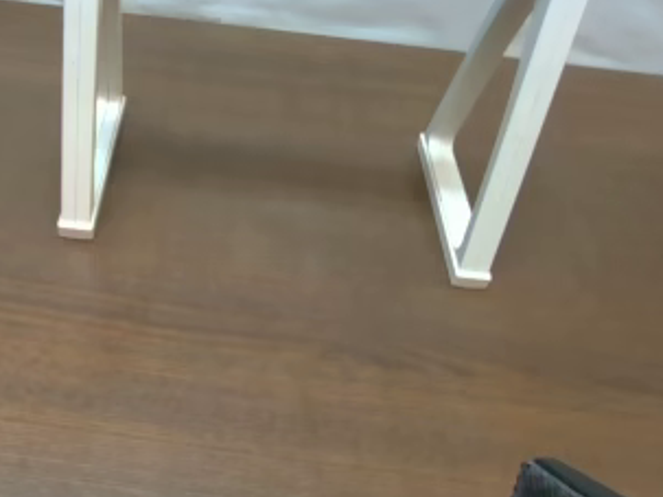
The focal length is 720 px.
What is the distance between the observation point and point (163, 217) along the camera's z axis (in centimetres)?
52.3

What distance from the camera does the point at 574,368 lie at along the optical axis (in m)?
0.510

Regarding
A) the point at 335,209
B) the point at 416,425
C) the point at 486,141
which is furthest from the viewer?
the point at 486,141

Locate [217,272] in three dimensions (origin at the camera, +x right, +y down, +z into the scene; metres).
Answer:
(-0.080, 0.017, 0.498)

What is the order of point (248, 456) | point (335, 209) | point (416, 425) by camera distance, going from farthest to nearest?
point (335, 209) → point (416, 425) → point (248, 456)

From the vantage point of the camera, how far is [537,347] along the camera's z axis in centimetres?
51.7

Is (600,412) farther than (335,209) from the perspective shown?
No

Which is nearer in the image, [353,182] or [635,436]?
[635,436]

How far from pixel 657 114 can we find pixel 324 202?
0.384 metres

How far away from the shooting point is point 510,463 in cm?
44.7

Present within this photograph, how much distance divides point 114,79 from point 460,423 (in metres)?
0.368

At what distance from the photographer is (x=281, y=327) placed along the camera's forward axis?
47.7 centimetres

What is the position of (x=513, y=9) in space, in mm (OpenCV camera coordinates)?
(116, -158, 507)

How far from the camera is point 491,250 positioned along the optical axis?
527 mm

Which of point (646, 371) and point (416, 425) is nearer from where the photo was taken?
point (416, 425)

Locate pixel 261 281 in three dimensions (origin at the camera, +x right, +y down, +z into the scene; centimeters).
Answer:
(-5.0, 2.3, 50.1)

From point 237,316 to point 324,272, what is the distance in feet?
0.260

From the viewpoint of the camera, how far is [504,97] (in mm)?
745

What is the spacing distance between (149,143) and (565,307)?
33.9 centimetres

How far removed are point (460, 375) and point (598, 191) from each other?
0.260 m

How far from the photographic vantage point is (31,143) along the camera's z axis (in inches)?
21.63

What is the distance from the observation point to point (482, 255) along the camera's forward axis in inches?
20.76

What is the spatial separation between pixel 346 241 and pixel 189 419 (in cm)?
19.6
